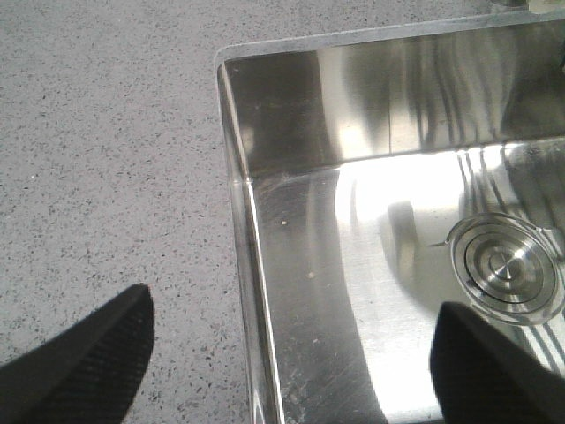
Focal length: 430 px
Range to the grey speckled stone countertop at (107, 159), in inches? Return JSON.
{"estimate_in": 12.6}
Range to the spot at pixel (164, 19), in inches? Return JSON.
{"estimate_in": 15.8}
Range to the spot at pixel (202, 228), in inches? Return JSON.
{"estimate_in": 11.5}
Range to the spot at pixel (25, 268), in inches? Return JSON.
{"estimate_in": 11.0}
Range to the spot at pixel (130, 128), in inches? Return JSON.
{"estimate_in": 13.2}
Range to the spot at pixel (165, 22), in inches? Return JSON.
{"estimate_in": 15.7}
